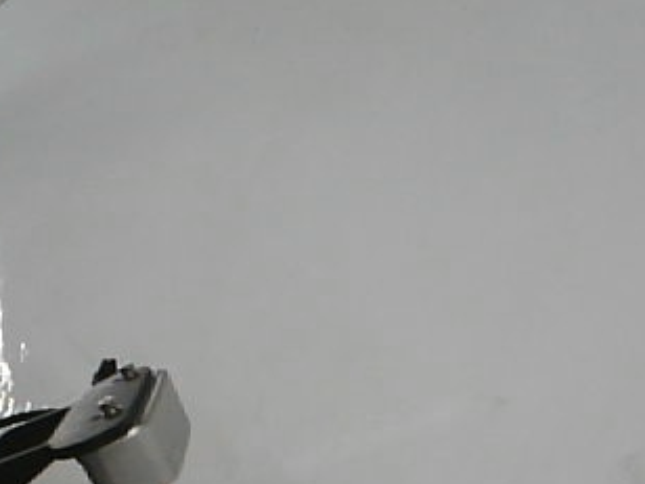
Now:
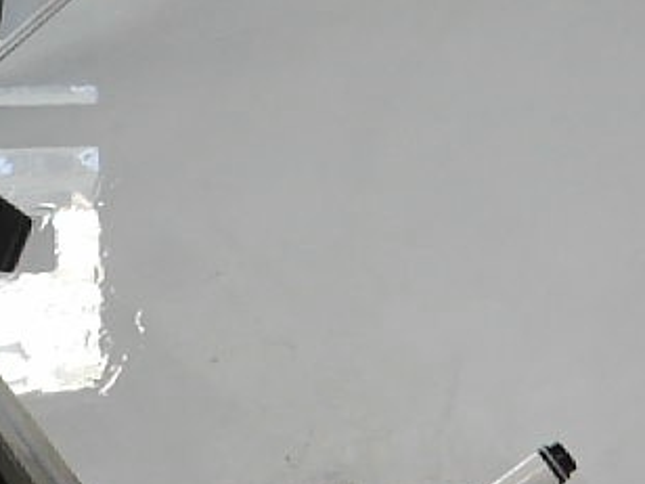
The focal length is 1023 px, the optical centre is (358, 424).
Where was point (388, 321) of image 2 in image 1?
[241, 455]
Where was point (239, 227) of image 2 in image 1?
[94, 342]
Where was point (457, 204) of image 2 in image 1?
[309, 325]
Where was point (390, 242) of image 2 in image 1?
[244, 365]
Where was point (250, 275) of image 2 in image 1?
hidden
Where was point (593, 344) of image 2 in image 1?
out of view
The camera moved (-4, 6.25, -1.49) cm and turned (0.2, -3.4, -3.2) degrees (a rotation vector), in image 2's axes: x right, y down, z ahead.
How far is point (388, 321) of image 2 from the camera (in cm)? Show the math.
Same point in image 1: (241, 455)
Lens distortion: small
Without the rotation = (241, 455) rotated by (-0.2, 3.4, 3.2) degrees = (300, 454)
Shift in y = 454 - 321 = 133 px
Pixels from centre = 454 - 424 = 30 px
Depth = (focal length × move down - pixels from centre × move ahead) / shift = (1023 × 6.25 - 30 × (-1.49)) / 133 = (6393.75 - (-44.7)) / 133 = 6438.45 / 133 = 48.4 cm
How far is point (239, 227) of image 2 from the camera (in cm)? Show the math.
Same point in image 1: (94, 342)
Lens distortion: small
Without the rotation = (94, 342) rotated by (-0.2, 3.4, 3.2) degrees = (163, 334)
Shift in y = 334 - 227 = 107 px
Pixels from centre = 334 - 424 = -90 px
Depth = (focal length × move down - pixels from centre × move ahead) / shift = (1023 × 6.25 - (-90) × (-1.49)) / 107 = (6393.75 - 134.1) / 107 = 6259.65 / 107 = 58.5 cm
